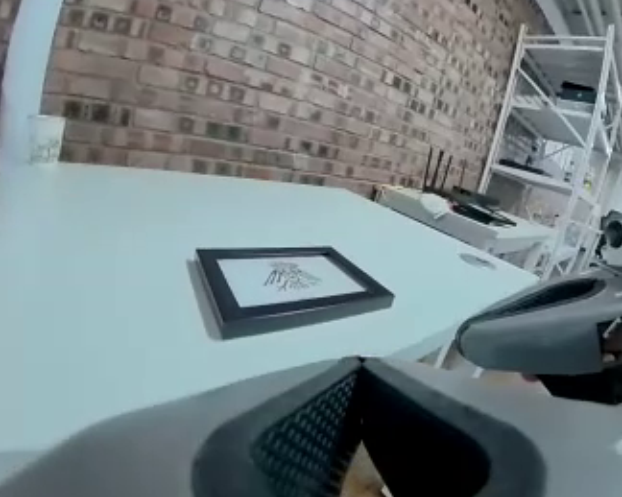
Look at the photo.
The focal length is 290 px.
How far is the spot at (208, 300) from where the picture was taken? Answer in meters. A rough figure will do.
That's 0.22m.
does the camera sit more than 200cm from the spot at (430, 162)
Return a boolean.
false
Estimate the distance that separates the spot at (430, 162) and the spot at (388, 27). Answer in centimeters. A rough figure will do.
Approximately 69cm.
